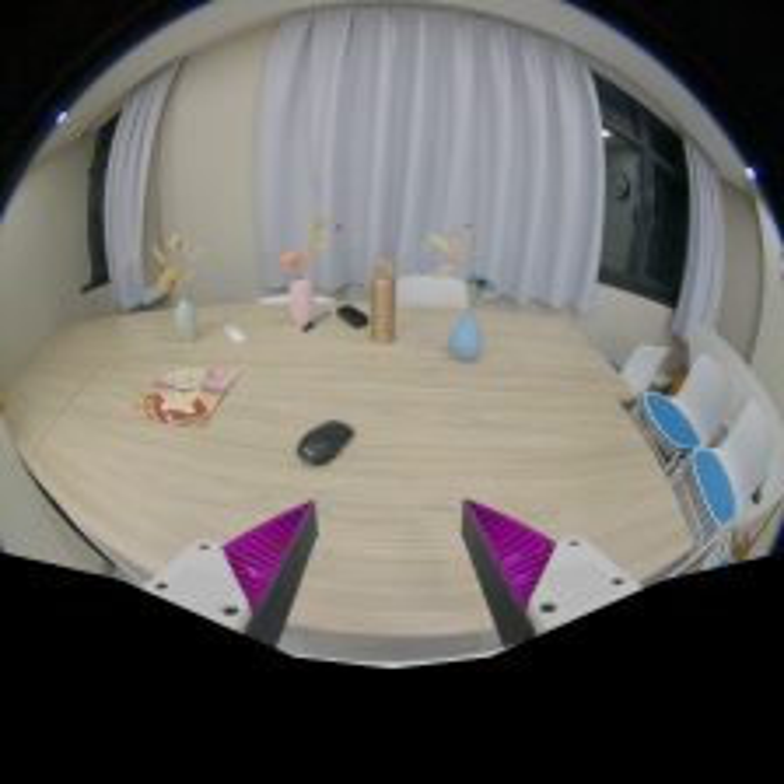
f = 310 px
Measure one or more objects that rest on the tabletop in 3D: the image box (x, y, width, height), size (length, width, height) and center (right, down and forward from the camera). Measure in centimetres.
- black computer mouse: [298, 420, 56, 46]; [9.4, 5.4, 3.2]; [-11.0, 8.6, 49.8] cm

